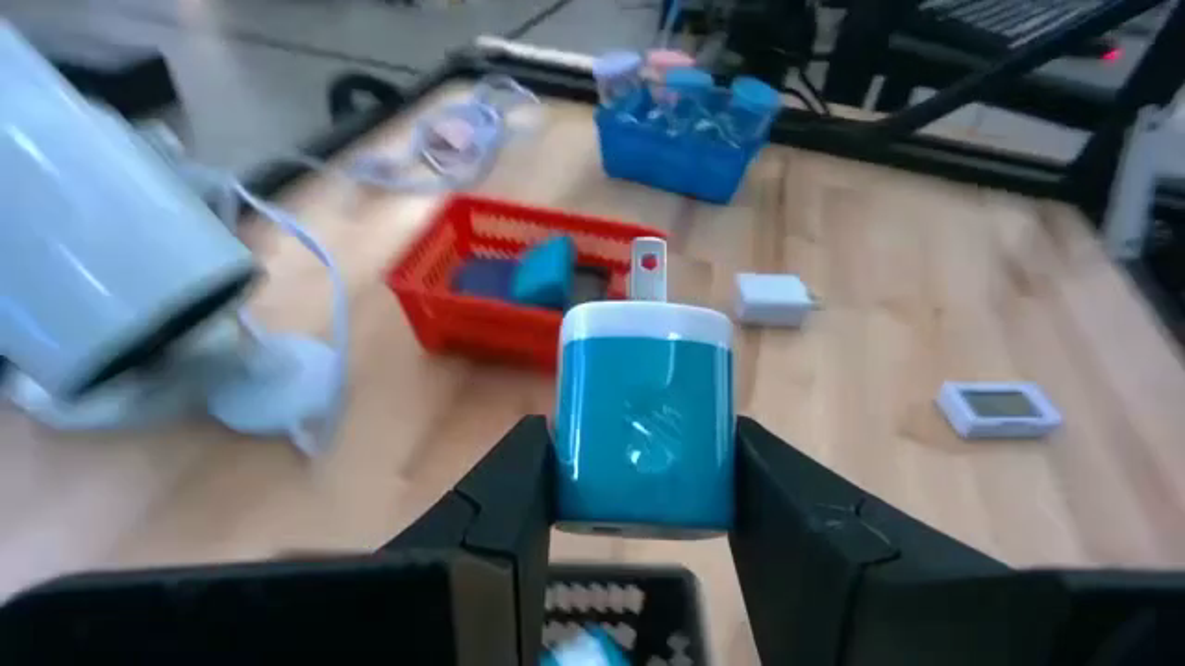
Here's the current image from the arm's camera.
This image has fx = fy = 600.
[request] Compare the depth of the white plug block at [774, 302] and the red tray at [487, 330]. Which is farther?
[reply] The white plug block
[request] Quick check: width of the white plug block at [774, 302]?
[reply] 37 millimetres
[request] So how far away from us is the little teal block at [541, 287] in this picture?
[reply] 364 millimetres
